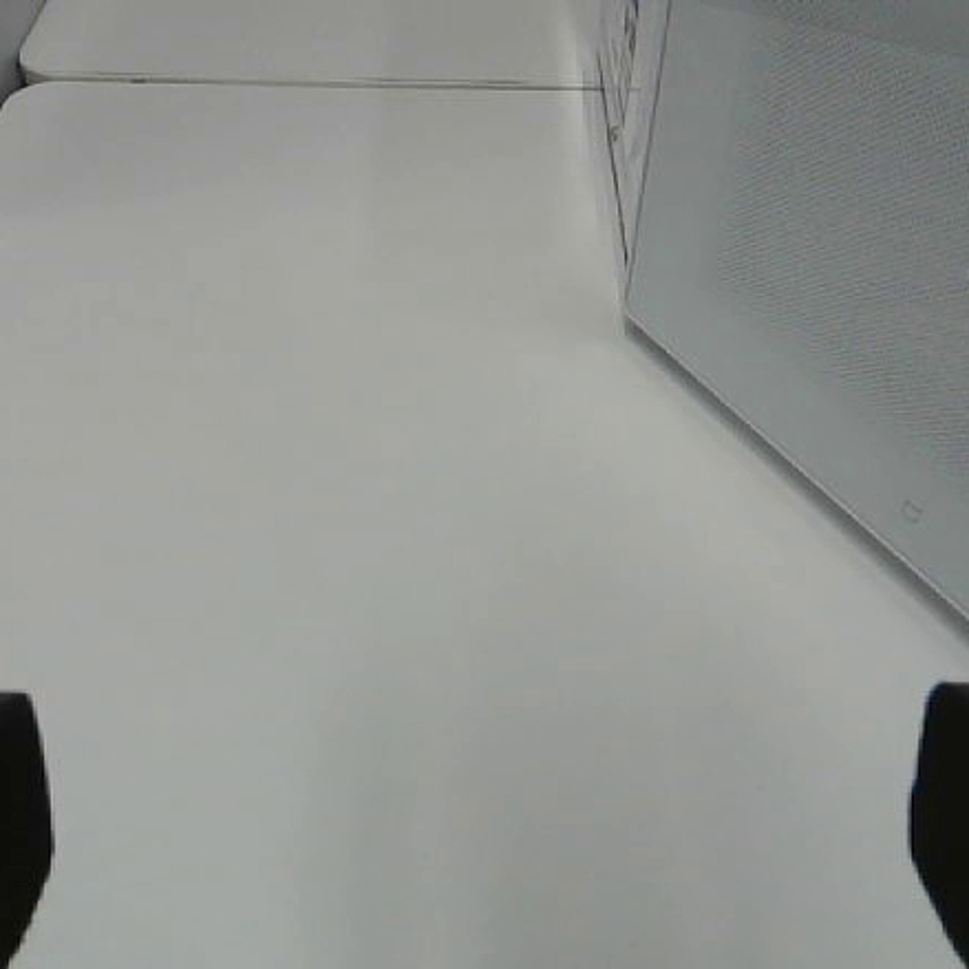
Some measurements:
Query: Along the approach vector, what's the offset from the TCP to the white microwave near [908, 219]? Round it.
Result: 26 cm
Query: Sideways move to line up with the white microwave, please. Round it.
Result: right 14 cm
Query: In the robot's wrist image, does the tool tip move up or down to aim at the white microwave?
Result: up
